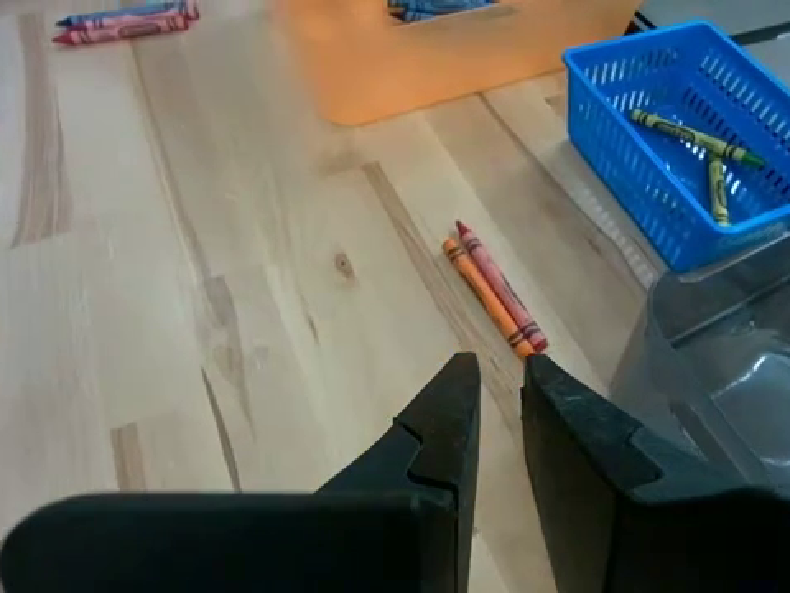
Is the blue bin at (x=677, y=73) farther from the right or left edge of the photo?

left

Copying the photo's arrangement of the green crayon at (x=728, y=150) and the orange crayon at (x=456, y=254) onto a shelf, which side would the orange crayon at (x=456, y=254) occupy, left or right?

left

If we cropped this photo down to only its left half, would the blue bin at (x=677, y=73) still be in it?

no

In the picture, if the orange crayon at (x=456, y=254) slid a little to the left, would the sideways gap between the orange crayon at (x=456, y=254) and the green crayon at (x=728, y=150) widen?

yes

